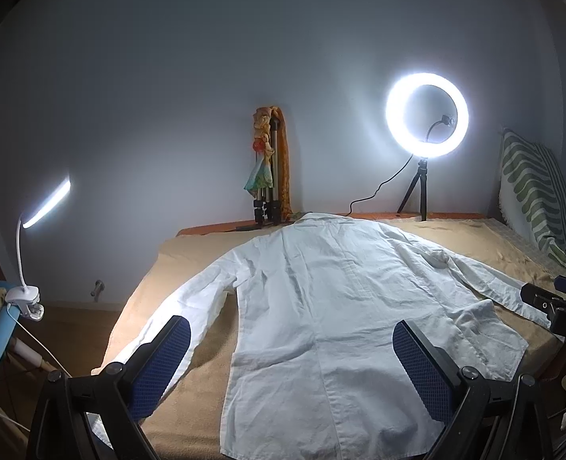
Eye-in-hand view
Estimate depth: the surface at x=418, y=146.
0.624 m or so.
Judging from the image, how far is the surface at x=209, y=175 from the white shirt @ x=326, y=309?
About 0.527 m.
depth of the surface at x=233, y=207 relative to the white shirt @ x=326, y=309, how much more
Roughly 0.377 m.
